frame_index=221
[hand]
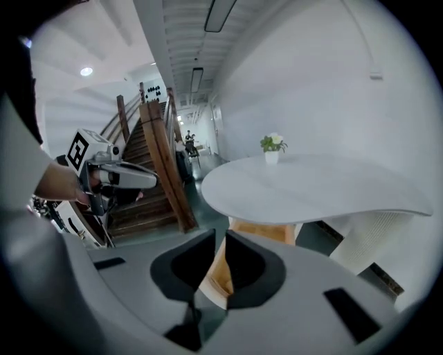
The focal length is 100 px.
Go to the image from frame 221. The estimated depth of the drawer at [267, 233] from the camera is 0.401 metres.
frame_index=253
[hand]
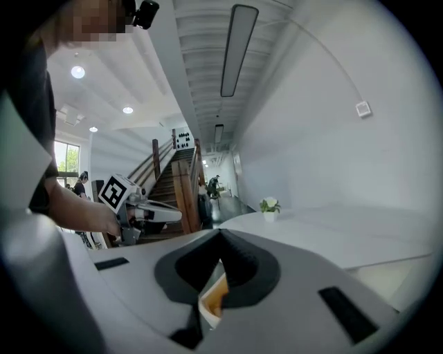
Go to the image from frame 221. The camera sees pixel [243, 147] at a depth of 2.113 metres.
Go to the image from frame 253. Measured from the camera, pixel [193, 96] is 1.623 metres away.
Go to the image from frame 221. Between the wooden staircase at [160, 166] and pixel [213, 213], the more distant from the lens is pixel [213, 213].
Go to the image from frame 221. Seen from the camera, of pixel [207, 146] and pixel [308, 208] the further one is pixel [207, 146].
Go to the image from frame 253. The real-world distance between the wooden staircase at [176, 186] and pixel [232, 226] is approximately 0.712 metres.
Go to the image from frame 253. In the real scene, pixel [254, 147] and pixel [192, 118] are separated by 1.502 metres, point to point.
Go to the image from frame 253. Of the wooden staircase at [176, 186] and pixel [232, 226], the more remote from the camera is the wooden staircase at [176, 186].
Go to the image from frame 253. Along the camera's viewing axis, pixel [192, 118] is 2.058 metres out.
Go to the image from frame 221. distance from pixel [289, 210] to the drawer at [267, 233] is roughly 0.251 metres
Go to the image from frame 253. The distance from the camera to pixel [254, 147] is 2.146 metres.
